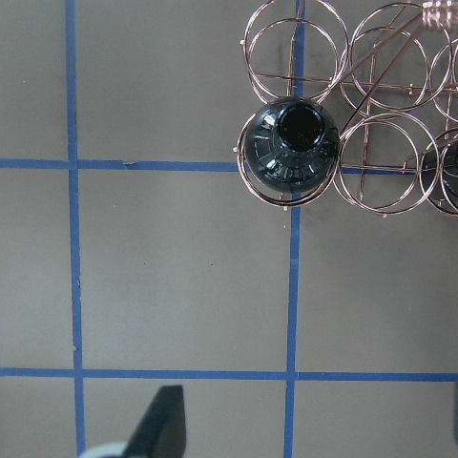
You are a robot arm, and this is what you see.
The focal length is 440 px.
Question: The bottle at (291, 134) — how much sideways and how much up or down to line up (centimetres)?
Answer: 0.8cm left and 10.2cm up

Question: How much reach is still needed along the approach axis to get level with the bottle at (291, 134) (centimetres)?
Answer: 8.0cm

